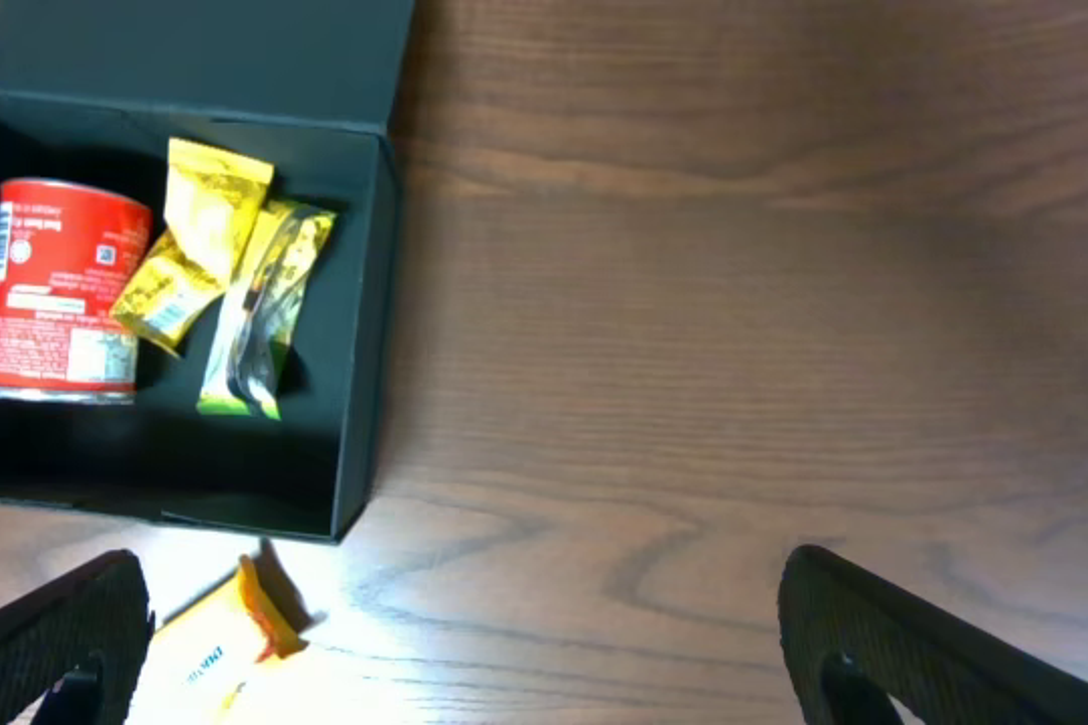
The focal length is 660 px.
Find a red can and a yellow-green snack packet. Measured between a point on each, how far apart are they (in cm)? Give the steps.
Red can: pixel (71, 234), depth ≈ 29.8 cm
Yellow-green snack packet: pixel (220, 180), depth ≈ 32.1 cm
Difference across the image ≈ 6.8 cm
Depth difference = 32.1 - 29.8 = 2.3 cm
Straight-line distance = sqrt(difference across the image^2 + depth difference^2) = sqrt(6.8^2 + 2.3^2) = 7.2 cm
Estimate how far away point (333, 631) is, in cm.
35.8
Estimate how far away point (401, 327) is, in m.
0.36
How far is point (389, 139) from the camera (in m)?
0.29
